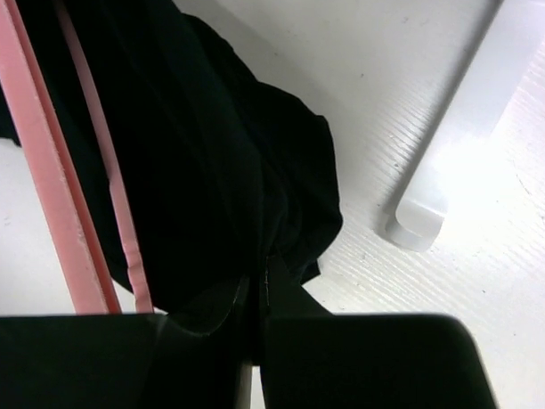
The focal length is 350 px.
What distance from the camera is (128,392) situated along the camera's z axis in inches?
1.19

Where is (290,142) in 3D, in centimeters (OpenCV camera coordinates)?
(1.2, -4.0, 22.9)

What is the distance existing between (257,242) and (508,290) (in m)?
0.187

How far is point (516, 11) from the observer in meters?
0.200

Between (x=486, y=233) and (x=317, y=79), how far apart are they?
5.96 inches

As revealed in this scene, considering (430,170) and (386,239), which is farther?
(386,239)

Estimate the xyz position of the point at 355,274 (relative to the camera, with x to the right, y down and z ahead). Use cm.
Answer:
(5.8, 4.8, 24.5)

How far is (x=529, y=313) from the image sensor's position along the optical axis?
0.744ft

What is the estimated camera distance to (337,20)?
23.5 cm

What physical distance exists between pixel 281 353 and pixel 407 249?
225mm

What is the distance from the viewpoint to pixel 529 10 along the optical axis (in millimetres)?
199

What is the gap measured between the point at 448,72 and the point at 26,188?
33.2 cm

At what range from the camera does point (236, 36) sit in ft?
0.813

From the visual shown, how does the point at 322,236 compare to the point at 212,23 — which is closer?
the point at 322,236

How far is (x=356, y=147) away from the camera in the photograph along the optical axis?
0.239m

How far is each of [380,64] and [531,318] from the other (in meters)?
0.194

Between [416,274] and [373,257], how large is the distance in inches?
1.20

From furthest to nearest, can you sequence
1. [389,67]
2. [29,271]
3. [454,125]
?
1. [29,271]
2. [389,67]
3. [454,125]

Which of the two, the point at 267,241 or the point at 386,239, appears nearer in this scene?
the point at 267,241

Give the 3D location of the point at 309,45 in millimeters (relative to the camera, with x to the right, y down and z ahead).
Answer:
(25, -108, 240)

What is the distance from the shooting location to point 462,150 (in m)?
0.211

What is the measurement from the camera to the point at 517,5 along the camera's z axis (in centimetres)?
20.0

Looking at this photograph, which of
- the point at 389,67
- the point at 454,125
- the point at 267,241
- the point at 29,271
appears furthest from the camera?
the point at 29,271
